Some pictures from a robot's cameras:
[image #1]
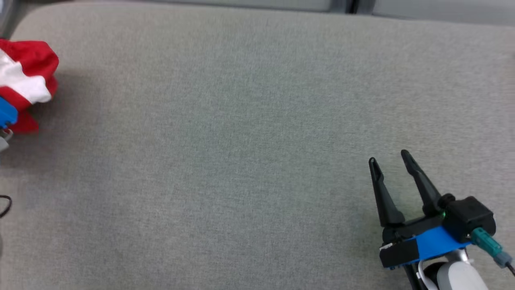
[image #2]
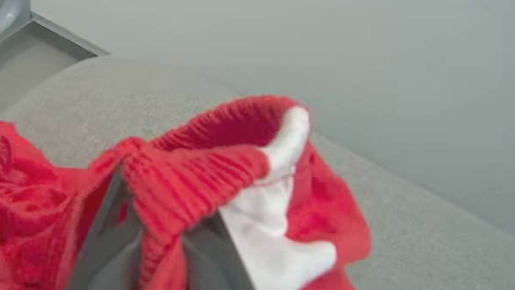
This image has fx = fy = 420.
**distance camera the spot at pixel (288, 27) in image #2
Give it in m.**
~0.594 meters

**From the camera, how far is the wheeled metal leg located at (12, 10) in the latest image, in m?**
~0.727 meters

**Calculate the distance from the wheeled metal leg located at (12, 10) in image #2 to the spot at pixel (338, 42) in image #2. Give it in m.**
~0.595 meters

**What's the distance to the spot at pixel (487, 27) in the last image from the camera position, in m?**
~0.517 meters

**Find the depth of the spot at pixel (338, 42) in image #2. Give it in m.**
~0.585 meters

